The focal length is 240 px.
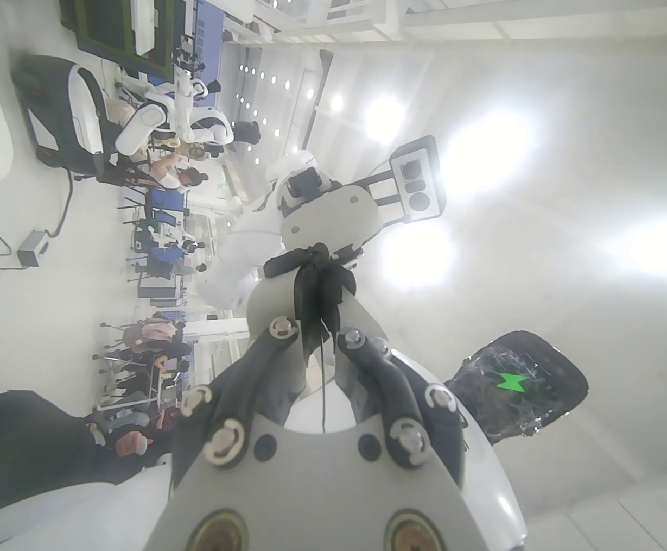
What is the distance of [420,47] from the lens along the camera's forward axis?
13.634ft

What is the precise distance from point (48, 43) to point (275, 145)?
5.183 m

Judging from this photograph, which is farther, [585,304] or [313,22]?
[313,22]

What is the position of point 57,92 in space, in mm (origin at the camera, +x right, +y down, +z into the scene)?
(-1698, -1121, 1407)

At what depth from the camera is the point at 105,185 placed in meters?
2.798

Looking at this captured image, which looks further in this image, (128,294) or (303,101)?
(303,101)

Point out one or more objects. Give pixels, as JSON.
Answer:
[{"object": "zip tie", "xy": [323, 381]}]

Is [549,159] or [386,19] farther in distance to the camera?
[386,19]

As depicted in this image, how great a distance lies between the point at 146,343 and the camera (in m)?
3.576

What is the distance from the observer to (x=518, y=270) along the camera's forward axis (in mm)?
3552

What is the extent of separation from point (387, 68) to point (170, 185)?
14.404 feet

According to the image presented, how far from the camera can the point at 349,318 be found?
0.326ft

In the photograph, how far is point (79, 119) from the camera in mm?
1482

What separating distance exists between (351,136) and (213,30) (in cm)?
371.4

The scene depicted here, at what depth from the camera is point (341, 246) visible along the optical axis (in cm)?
13.4

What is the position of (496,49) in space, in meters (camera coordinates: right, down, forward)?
(2.303, -3.200, 3.530)

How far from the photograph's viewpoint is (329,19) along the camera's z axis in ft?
16.716

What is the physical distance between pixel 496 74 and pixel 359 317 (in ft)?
16.545
